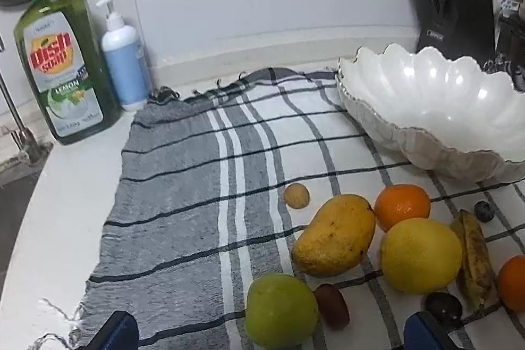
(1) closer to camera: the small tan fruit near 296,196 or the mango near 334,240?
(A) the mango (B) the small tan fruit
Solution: (A) the mango
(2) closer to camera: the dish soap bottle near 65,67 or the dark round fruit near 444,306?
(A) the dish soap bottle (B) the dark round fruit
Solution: (B) the dark round fruit
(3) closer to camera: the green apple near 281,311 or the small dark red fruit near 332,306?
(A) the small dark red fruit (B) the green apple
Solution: (B) the green apple
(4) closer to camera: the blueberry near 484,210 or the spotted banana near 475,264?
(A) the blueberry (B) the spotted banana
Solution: (B) the spotted banana
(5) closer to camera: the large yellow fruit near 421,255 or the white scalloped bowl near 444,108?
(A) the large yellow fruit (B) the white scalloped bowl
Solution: (A) the large yellow fruit
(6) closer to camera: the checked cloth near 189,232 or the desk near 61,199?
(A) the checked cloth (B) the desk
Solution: (A) the checked cloth
